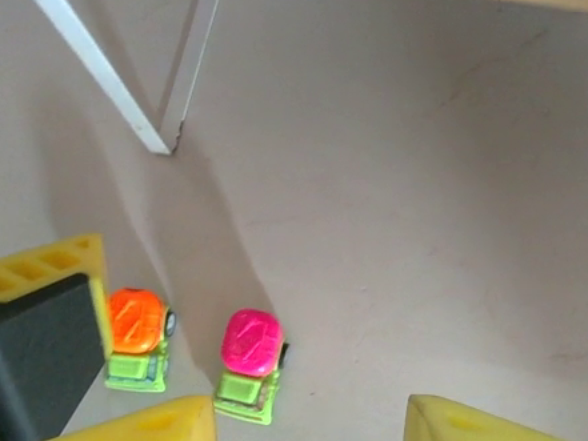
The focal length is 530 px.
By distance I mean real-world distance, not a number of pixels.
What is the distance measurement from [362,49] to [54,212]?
0.654ft

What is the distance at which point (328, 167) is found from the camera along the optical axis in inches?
11.45

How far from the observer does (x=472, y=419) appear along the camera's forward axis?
78 mm

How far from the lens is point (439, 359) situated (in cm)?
25.9

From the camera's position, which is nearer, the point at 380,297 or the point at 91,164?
the point at 380,297

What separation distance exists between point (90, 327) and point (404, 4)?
26.0 centimetres

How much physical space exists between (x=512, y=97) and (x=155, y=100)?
0.672 ft

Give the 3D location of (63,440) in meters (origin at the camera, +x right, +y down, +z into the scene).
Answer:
(-0.032, 0.031, 0.072)

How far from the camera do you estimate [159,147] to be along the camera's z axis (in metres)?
0.286

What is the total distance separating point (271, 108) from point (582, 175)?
0.573 ft

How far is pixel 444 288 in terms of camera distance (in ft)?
0.881

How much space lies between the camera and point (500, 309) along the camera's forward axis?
26.3 cm

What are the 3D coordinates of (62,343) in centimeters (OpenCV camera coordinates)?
(-6.4, 3.4, 14.4)

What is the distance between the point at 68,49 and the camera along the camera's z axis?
0.323 m

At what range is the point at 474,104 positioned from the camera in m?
0.295

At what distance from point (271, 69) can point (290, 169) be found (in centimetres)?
6.4

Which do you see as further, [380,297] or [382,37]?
[382,37]

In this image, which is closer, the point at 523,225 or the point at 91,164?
the point at 523,225

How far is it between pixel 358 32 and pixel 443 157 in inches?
3.62

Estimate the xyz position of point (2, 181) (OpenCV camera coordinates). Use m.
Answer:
(-0.167, -0.022, 0.303)

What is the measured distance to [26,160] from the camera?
30.5 cm
